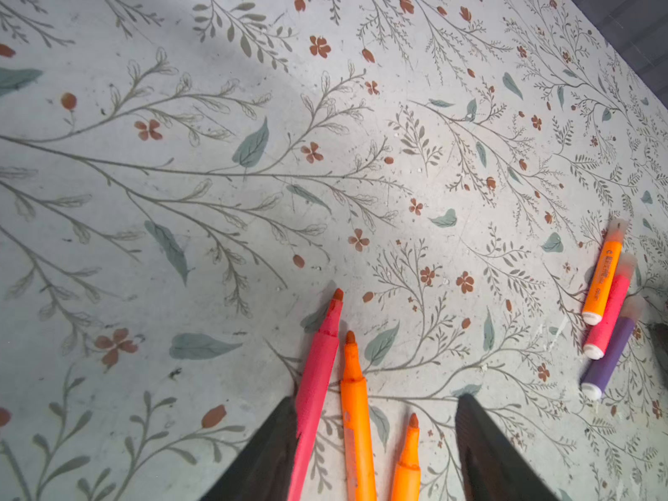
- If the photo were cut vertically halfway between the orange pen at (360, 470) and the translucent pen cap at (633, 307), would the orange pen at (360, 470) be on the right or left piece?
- left
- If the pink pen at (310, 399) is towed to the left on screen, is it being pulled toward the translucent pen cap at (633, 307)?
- no
